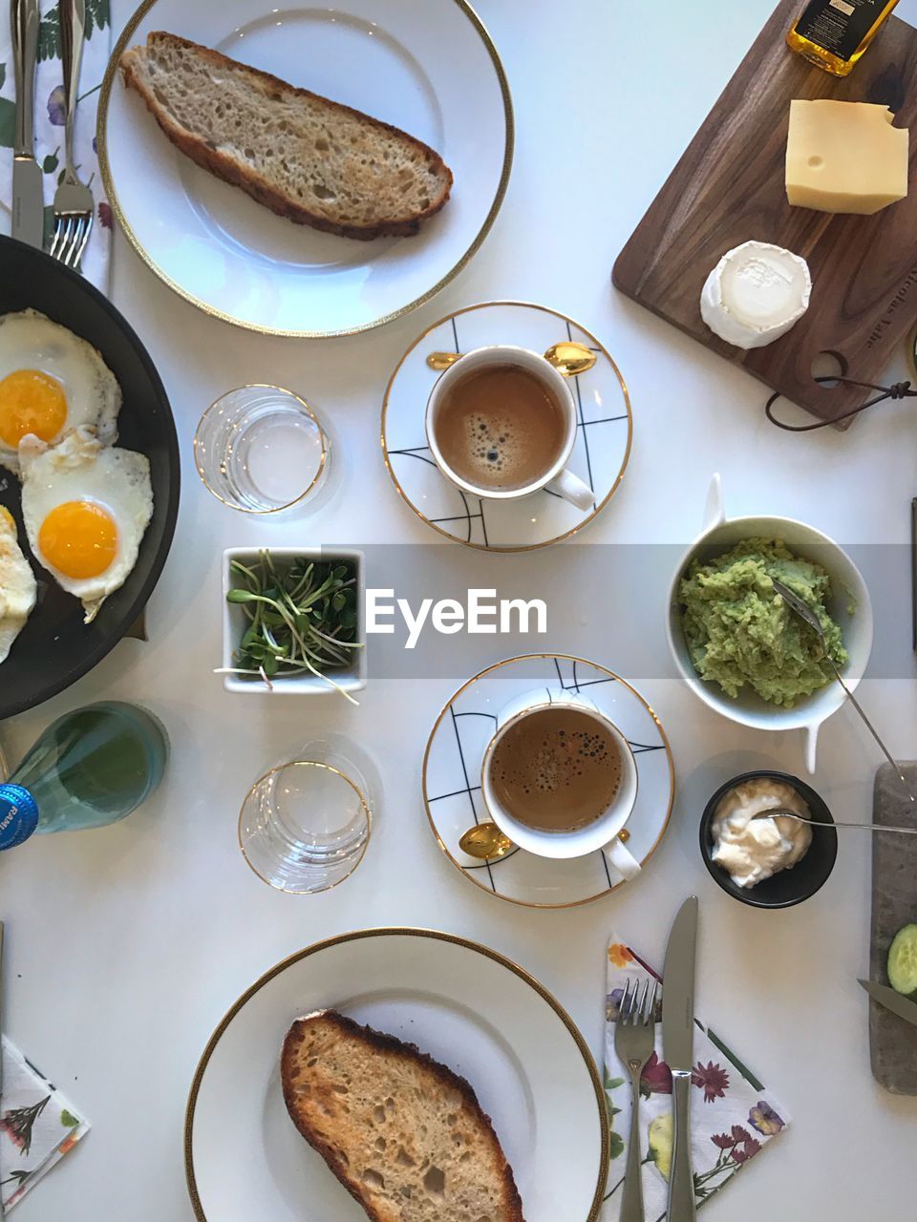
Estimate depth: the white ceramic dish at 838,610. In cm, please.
about 74.5 centimetres
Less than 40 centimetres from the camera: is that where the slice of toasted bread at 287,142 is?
no
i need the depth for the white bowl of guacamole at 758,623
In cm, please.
about 71.4 centimetres
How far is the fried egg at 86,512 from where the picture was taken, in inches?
about 29.9 inches
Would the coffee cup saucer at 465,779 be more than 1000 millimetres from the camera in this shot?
no
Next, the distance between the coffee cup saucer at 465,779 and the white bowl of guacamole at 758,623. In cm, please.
about 20.3 centimetres
